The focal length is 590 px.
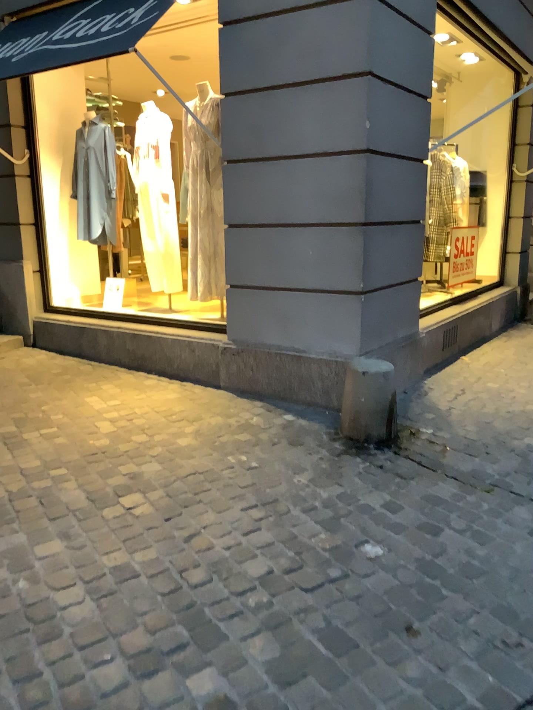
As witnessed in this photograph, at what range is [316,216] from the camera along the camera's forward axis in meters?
3.60

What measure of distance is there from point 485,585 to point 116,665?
1.28m

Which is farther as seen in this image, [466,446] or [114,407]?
[114,407]

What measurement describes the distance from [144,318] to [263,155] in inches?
68.2

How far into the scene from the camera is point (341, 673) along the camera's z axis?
1.71 metres

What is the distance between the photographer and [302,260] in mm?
3725

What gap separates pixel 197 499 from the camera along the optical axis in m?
2.67

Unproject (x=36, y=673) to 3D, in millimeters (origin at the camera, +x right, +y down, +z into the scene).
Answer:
(-652, 930, 1683)

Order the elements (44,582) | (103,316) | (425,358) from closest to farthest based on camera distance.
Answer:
(44,582) → (425,358) → (103,316)

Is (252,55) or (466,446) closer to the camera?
(466,446)

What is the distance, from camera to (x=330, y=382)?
12.3ft

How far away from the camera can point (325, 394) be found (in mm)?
3773

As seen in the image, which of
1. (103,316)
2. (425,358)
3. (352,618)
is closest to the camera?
(352,618)

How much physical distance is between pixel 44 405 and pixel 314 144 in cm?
235

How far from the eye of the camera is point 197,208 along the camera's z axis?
4.55 m

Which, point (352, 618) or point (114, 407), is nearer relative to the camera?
point (352, 618)

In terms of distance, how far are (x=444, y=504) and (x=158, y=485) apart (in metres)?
1.31

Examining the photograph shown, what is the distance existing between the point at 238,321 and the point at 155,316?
0.98 metres

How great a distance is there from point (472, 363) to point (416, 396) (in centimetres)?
114

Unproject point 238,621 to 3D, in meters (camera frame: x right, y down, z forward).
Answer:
(-0.09, 0.89, 1.91)

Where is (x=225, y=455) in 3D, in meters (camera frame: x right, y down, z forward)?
(-0.21, 0.57, 3.12)

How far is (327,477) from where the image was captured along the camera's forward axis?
2912 millimetres

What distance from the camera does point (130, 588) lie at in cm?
206
